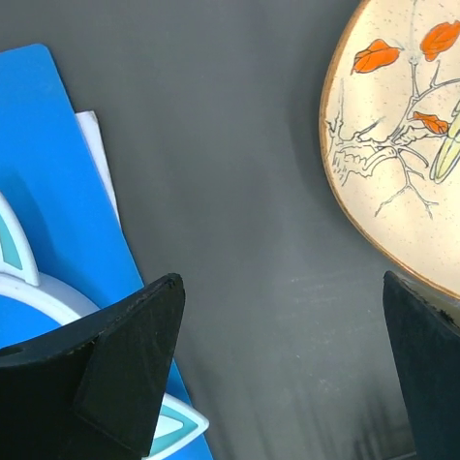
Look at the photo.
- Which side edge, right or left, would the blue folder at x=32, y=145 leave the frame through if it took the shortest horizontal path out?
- Left.
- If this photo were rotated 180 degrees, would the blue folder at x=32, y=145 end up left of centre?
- No.
